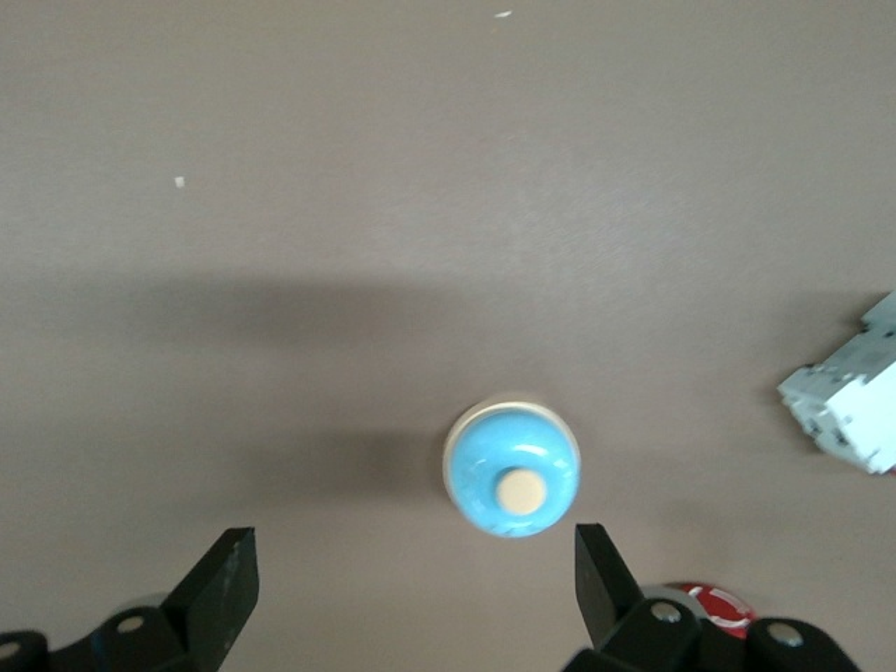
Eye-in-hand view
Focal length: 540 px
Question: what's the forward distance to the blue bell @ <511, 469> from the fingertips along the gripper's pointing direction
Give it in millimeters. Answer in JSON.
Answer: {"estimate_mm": 65}

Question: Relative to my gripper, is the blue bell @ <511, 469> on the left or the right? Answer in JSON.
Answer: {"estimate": "right"}

